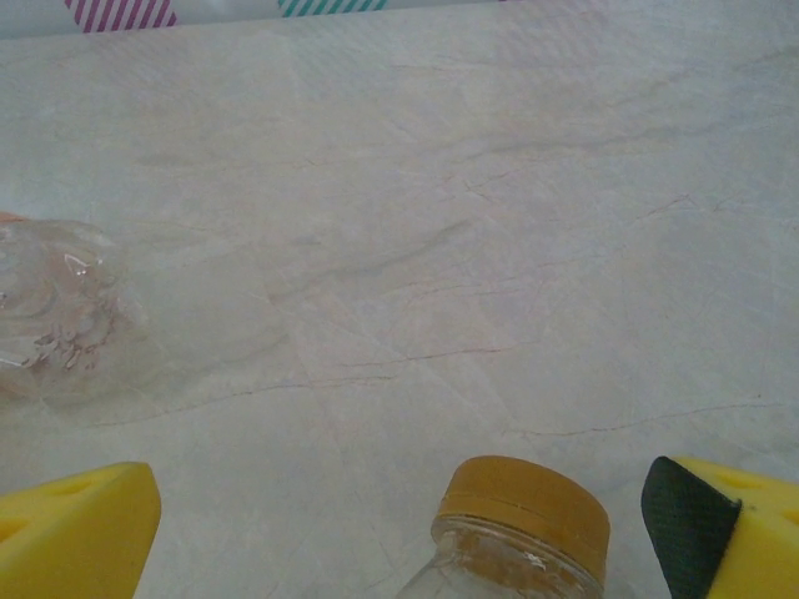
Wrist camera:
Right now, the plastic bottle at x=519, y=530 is 3.1 cm from the gripper tips.
